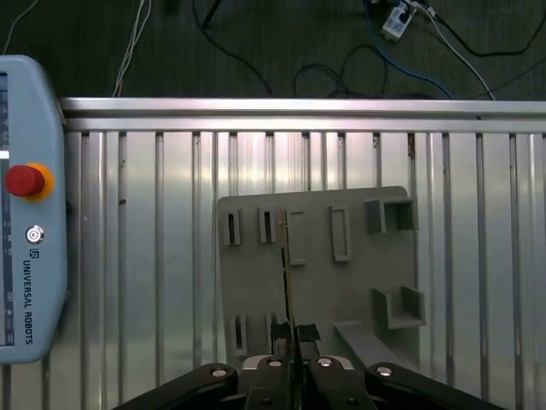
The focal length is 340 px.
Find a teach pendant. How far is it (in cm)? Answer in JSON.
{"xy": [30, 222], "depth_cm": 31.7}
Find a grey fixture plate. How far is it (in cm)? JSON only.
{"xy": [358, 283], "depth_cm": 36.1}
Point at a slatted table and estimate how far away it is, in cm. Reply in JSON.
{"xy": [154, 257], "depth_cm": 36.0}
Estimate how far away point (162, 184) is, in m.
0.367
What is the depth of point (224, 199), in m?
0.359
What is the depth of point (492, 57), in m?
1.273
